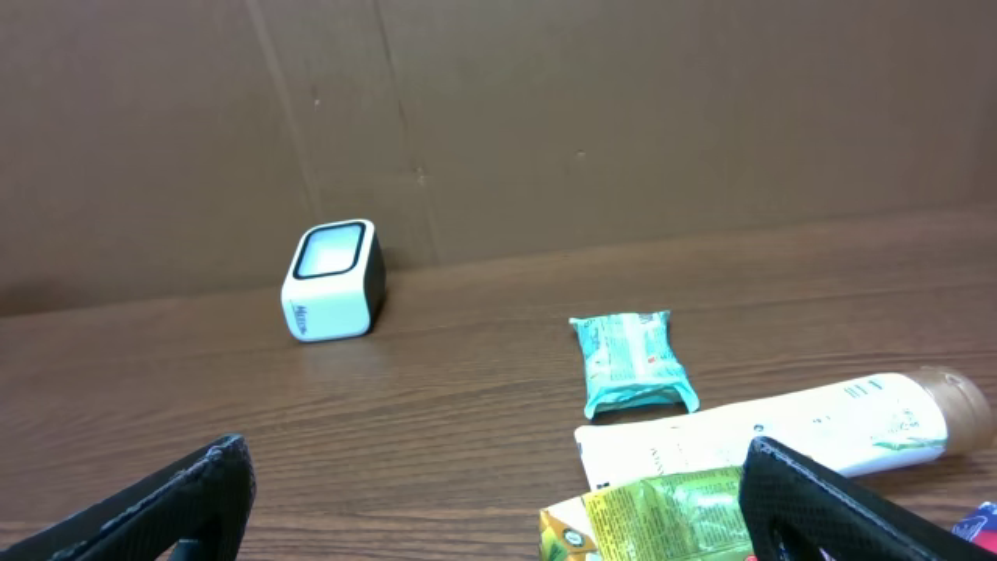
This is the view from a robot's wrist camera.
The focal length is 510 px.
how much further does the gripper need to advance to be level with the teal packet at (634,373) 227 millimeters.
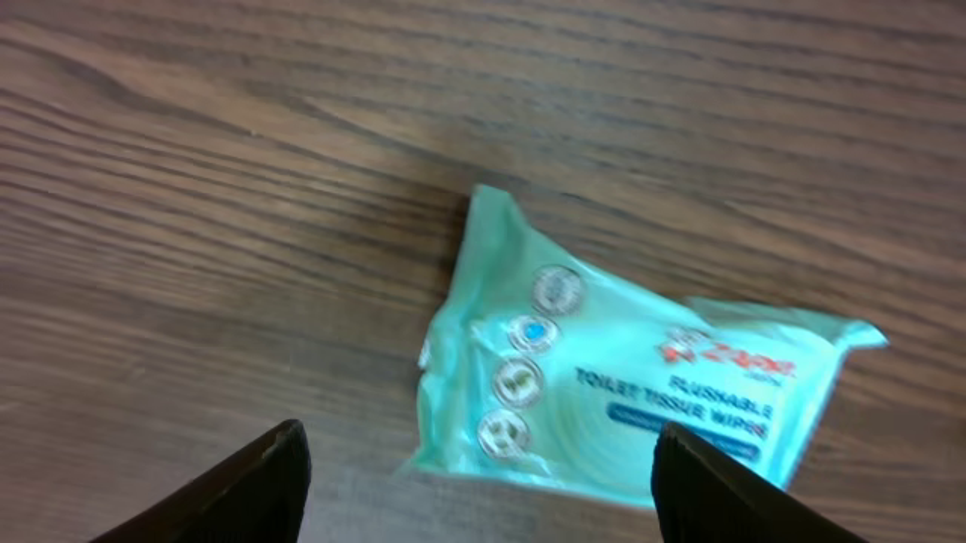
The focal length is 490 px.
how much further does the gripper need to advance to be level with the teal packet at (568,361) 47 millimeters.
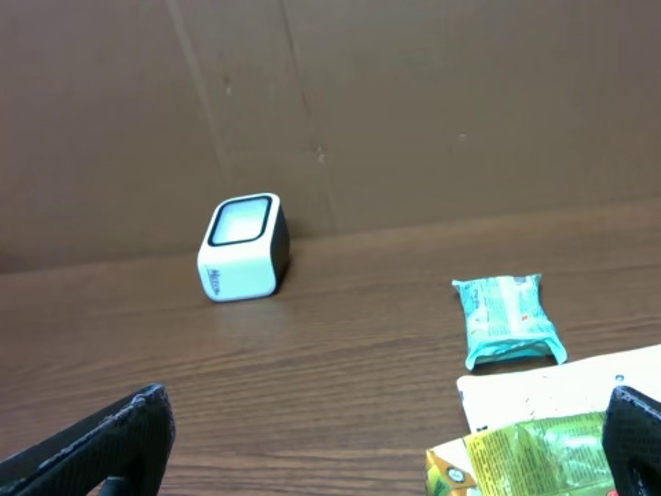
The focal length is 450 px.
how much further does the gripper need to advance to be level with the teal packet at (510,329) 226 millimeters.
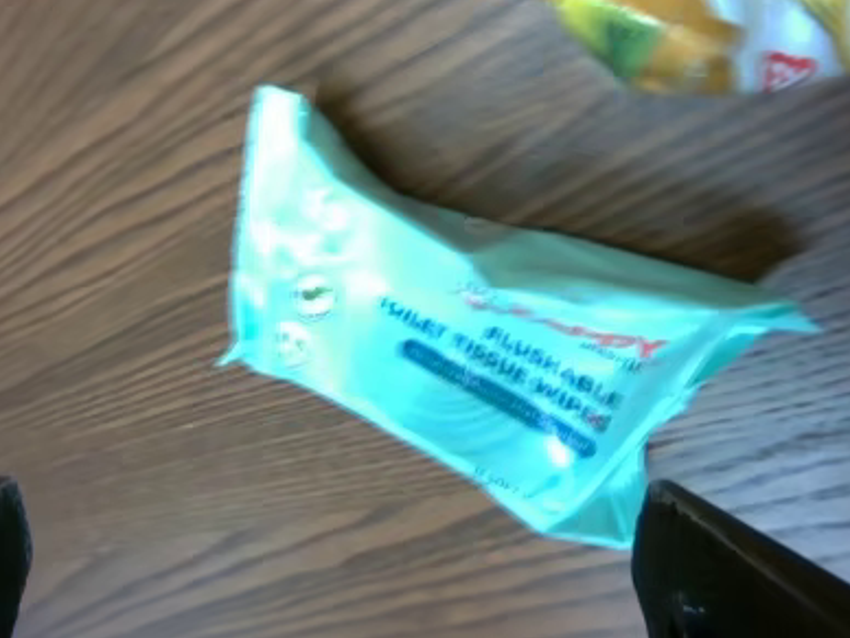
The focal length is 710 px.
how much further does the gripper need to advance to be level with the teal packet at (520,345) 68 millimeters.
